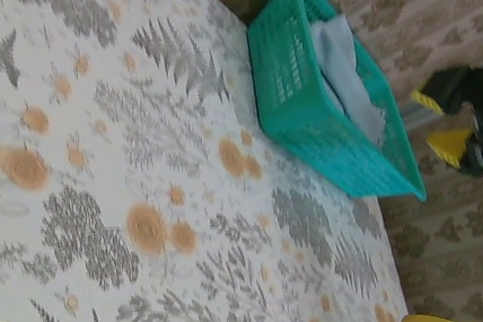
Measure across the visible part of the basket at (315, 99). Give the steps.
Real size: about 33.2 cm
Edge pixels: (257, 15), (393, 194)
Size in the image = sqrt((393 - 257)^2 + (194 - 15)^2) = 225 px
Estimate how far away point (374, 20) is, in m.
0.711
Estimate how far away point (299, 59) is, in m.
0.523
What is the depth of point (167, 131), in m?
0.415
